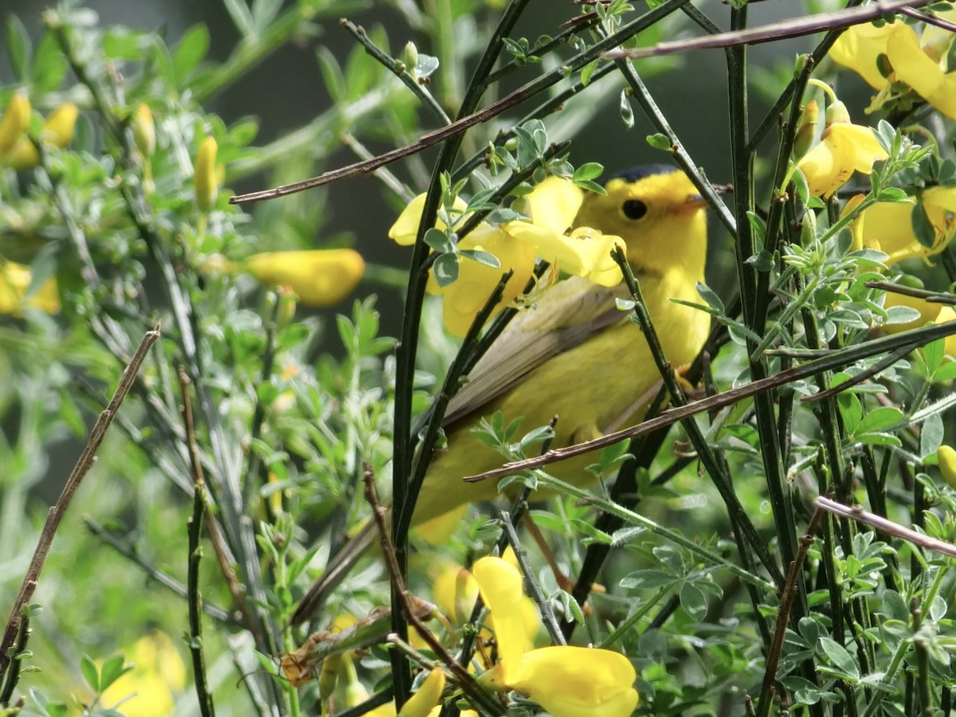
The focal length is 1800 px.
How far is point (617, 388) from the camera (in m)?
0.345
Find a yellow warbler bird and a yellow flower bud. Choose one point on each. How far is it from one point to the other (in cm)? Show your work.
Yellow warbler bird: pixel (574, 353), depth ≈ 35.1 cm
Yellow flower bud: pixel (310, 272), depth ≈ 34.2 cm
Difference in the image plane ≈ 5.3 cm
Depth difference = 35.1 - 34.2 = 0.9 cm
Distance = sqrt(difference in the image plane^2 + depth difference^2) = sqrt(5.3^2 + 0.9^2) = 5.4 cm
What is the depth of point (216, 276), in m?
0.317
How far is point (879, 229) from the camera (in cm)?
23.5
